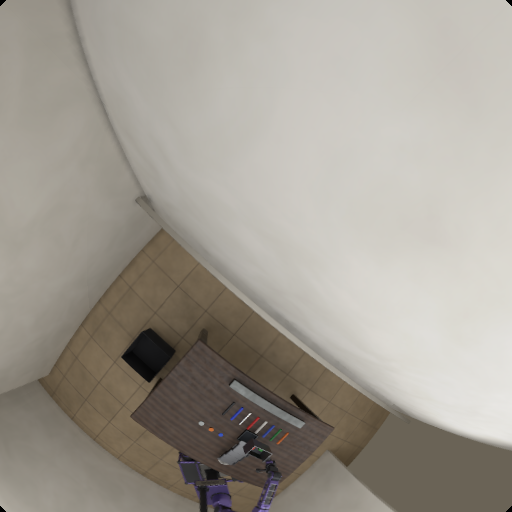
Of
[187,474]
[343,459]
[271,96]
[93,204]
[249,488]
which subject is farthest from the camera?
[343,459]

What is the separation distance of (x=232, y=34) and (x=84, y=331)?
2.544 meters

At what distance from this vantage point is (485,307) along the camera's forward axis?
0.622ft

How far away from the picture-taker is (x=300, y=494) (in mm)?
1421

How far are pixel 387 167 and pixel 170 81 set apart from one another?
39.6 cm

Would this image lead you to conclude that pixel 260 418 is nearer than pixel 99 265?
Yes

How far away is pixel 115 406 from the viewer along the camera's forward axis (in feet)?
5.082

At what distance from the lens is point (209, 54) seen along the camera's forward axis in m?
0.202

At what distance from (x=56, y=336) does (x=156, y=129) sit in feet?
6.865

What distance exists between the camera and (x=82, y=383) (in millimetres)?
1510

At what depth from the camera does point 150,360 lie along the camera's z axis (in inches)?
69.48

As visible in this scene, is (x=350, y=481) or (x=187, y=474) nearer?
(x=187, y=474)

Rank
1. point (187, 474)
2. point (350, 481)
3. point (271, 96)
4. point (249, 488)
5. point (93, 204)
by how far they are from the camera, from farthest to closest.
point (249, 488) → point (350, 481) → point (187, 474) → point (93, 204) → point (271, 96)

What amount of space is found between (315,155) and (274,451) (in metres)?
1.788

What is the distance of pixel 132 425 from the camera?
5.042 ft

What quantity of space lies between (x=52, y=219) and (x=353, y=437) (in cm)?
373.4

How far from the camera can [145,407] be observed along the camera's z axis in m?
1.031

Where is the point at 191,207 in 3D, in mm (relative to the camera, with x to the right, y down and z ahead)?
(-264, -198, 840)

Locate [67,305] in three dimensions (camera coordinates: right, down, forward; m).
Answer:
(-1.559, 0.409, 1.270)

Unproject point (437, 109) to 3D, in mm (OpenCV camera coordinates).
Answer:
(156, -126, 107)

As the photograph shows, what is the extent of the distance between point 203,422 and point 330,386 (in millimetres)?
1613

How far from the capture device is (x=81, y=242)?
106.3 cm

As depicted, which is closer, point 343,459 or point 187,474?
point 187,474
